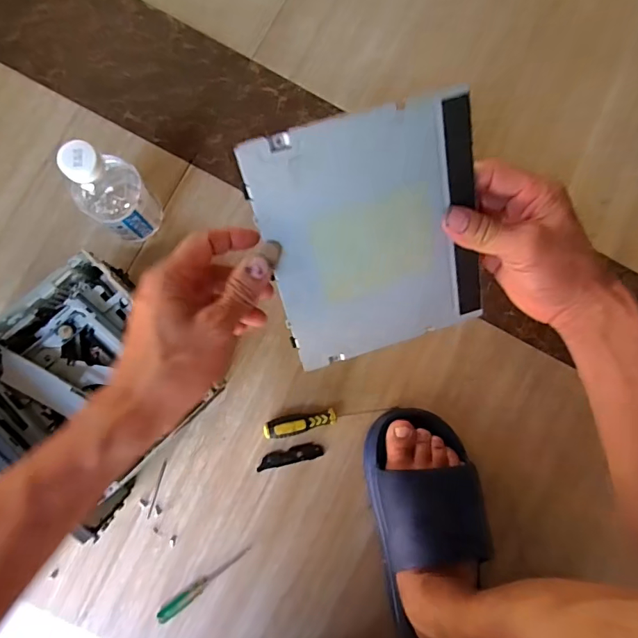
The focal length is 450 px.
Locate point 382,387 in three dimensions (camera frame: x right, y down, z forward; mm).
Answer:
(75, 81, 527)

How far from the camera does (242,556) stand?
1.637ft

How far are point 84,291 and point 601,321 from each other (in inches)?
17.54

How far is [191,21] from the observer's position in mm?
543

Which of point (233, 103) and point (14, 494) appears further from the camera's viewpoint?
point (233, 103)

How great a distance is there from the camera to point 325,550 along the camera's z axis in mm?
508

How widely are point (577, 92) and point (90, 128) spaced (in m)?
0.615

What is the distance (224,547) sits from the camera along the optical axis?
1.640 feet

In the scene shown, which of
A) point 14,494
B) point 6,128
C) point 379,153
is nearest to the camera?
point 14,494

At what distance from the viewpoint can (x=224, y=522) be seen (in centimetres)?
50.0

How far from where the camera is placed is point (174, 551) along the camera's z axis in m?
0.491

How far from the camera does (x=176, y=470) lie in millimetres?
497

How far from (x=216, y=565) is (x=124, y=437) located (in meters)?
0.328

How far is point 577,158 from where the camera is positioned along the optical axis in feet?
1.878

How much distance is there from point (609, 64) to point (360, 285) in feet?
1.768

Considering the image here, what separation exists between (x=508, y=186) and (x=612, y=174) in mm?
356

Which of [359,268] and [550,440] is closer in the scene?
[359,268]

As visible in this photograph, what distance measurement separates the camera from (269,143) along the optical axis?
279mm

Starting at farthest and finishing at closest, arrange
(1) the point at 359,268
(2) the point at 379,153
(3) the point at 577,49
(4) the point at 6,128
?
(3) the point at 577,49 → (4) the point at 6,128 → (1) the point at 359,268 → (2) the point at 379,153

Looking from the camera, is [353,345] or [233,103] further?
[233,103]

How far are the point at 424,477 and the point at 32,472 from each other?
384mm

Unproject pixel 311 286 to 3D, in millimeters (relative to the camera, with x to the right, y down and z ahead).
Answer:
(-6, -24, 330)

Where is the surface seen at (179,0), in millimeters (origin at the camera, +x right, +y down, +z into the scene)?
(-170, -388, 543)
